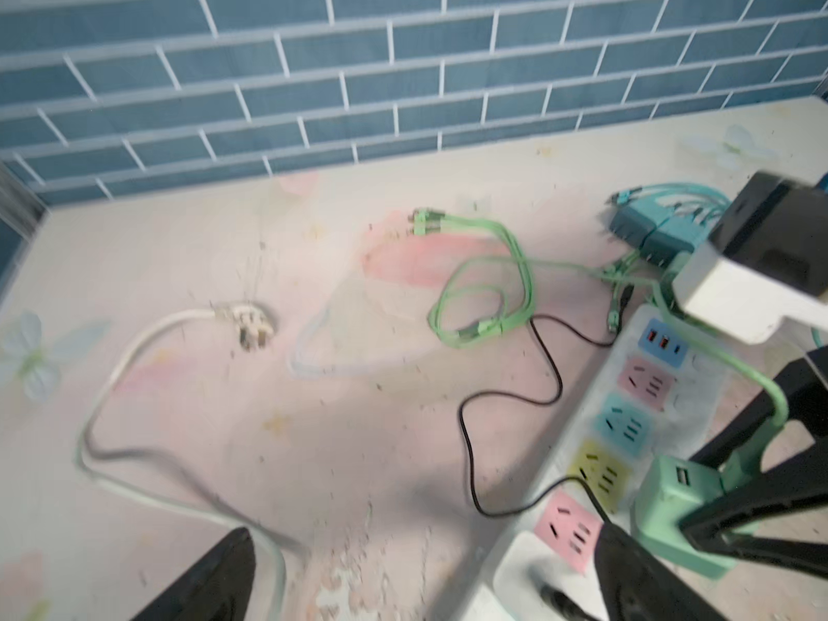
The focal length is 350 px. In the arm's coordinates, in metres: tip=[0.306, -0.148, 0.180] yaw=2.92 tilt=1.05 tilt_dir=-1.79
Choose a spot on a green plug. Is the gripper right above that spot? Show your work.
Green plug: at (669, 500)
Where the gripper would land: (417, 570)
Gap right in the image ≈ 0.119 m
Gap up in the image ≈ 0.022 m
Image right, in the arm's axes = (cos(yaw), sin(yaw)) = (cos(2.92), sin(2.92)) = (-0.976, 0.220)
Image up, in the arm's axes = (-sin(yaw), cos(yaw)) = (-0.220, -0.976)
Move = gap right × image right + gap up × image up = 0.119 × (-0.976, 0.220) + 0.022 × (-0.220, -0.976) = (-0.121, 0.005) m
Target = tip + move = (0.306, -0.148) + (-0.121, 0.005) = (0.185, -0.143) m
Length of the move = √((-0.121)² + 0.005²) = 0.121 m
Lined up (within 0.02 m)? 0.121 ≥ 0.02, so no
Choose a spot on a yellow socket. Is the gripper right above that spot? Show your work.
Yellow socket: at (602, 476)
Where the gripper would land: (417, 570)
Gap right in the image ≈ 0.126 m
Gap up in the image ≈ 0.048 m
Image right, in the arm's axes = (cos(yaw), sin(yaw)) = (cos(2.92), sin(2.92)) = (-0.976, 0.220)
Image up, in the arm's axes = (-sin(yaw), cos(yaw)) = (-0.220, -0.976)
Move = gap right × image right + gap up × image up = 0.126 × (-0.976, 0.220) + 0.048 × (-0.220, -0.976) = (-0.134, -0.019) m
Target = tip + move = (0.306, -0.148) + (-0.134, -0.019) = (0.172, -0.167) m
Length of the move = √((-0.134)² + (-0.019)²) = 0.135 m
Lined up (within 0.02 m)? 0.135 ≥ 0.02, so no
